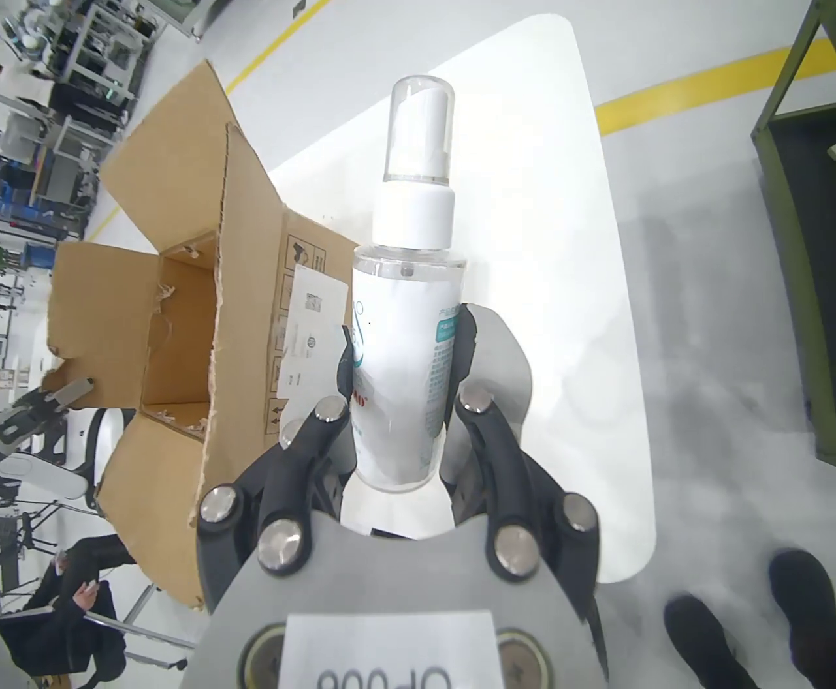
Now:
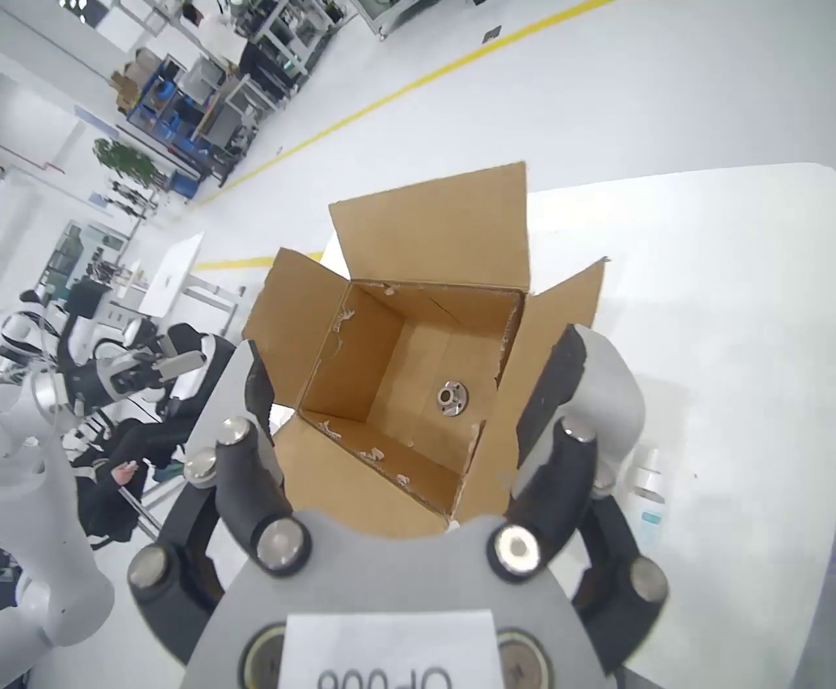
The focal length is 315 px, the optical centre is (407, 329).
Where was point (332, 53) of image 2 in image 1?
[153, 68]
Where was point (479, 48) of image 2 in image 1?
[292, 23]
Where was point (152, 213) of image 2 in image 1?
[21, 299]
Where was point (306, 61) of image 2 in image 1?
[129, 84]
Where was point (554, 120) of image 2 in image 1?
[377, 74]
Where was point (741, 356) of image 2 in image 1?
[506, 224]
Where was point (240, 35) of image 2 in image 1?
[44, 78]
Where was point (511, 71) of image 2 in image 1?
[327, 37]
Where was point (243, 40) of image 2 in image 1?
[48, 83]
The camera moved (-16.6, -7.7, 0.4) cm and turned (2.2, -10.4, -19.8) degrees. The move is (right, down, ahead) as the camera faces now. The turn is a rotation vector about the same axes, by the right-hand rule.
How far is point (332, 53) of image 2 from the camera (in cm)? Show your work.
Same point in image 1: (153, 68)
Lens distortion: too large to triangulate
Estimated depth ≈ 398.4 cm
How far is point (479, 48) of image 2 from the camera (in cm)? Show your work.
Same point in image 1: (292, 23)
Lens distortion: too large to triangulate
Estimated depth ≈ 194.5 cm
